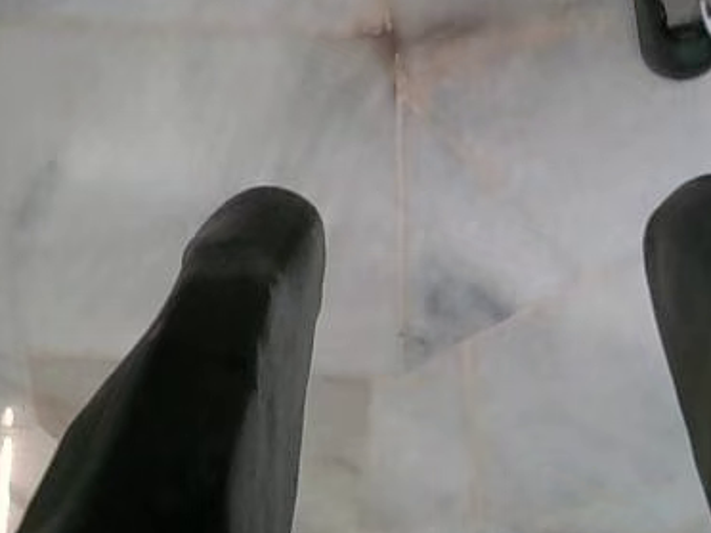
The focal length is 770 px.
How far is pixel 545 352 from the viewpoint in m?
0.667

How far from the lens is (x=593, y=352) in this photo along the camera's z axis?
2.166 feet

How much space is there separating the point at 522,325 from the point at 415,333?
0.306ft

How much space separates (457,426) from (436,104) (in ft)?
0.988

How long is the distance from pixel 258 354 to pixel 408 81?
1.779 ft

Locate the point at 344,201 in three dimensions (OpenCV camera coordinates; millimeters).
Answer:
(-8, -54, 639)

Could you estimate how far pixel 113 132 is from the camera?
0.647 metres

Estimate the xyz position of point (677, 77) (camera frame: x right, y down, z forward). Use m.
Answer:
(0.237, -0.138, 0.535)

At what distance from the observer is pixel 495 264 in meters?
0.640

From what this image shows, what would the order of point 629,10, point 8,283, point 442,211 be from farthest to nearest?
point 8,283 → point 442,211 → point 629,10

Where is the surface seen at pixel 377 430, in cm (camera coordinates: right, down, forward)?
(2.2, 15.2, 72.9)

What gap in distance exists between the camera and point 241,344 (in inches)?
2.74

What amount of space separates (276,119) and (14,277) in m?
0.296

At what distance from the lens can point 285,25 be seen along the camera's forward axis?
0.586 metres

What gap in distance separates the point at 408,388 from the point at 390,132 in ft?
0.780

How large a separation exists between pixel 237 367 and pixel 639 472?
71.9cm

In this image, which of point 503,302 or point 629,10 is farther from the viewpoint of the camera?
point 503,302

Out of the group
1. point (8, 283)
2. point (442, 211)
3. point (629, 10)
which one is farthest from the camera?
point (8, 283)

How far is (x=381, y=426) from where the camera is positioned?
72.6cm

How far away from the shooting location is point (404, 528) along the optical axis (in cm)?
78.0

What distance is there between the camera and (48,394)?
781 mm

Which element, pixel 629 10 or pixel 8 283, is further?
pixel 8 283

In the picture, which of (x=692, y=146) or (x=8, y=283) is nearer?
(x=692, y=146)
